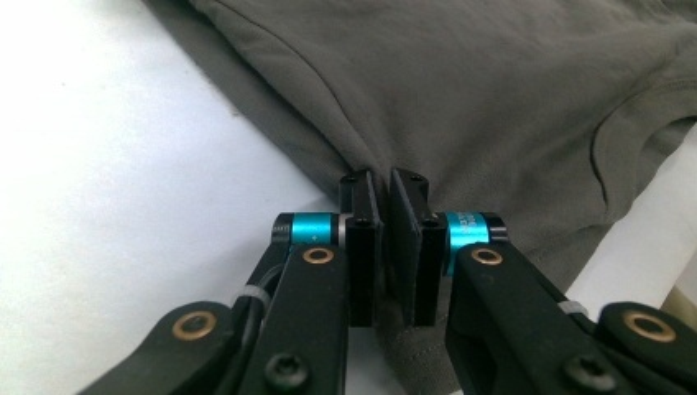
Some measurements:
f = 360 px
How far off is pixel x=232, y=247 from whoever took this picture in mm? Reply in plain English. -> Relative to the camera, pixel x=232, y=247 sits at a depth of 100 mm.
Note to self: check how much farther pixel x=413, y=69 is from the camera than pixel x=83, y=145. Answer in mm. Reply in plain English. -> The range offset of pixel x=413, y=69 beyond pixel x=83, y=145 is 41 mm.
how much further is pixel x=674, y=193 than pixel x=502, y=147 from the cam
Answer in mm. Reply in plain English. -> The depth of pixel x=674, y=193 minus the depth of pixel x=502, y=147 comes out to 30 mm.
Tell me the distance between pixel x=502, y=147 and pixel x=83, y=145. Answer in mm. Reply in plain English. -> A straight line from pixel x=502, y=147 to pixel x=83, y=145 would be 139 mm long.
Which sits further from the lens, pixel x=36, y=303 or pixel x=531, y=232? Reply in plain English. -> Of pixel x=531, y=232 and pixel x=36, y=303, the one with the larger depth is pixel x=531, y=232.
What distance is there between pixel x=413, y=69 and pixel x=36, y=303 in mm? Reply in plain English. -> As the crow flies, pixel x=413, y=69 to pixel x=36, y=303 is 140 mm.
